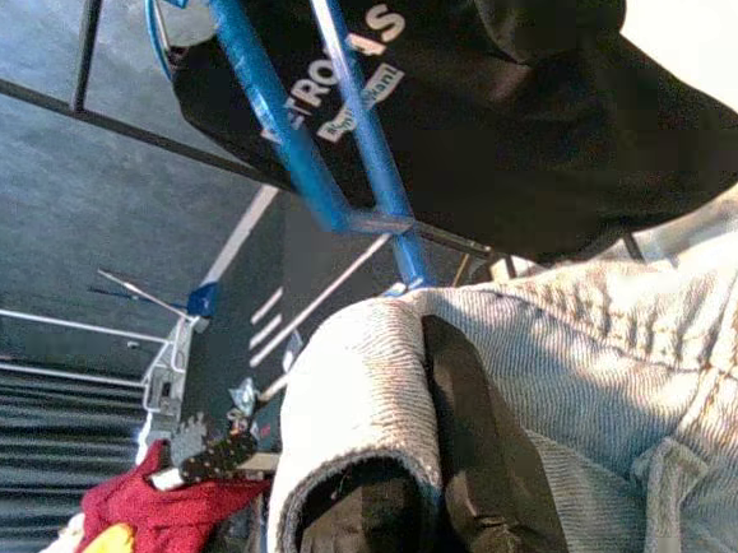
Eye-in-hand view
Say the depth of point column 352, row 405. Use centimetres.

around 7.2 centimetres

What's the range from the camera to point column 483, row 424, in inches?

around 2.6 inches

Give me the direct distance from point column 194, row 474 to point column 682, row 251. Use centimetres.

around 102.8 centimetres

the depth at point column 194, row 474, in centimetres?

around 109.4 centimetres

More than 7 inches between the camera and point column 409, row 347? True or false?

false

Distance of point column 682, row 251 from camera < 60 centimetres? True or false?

false

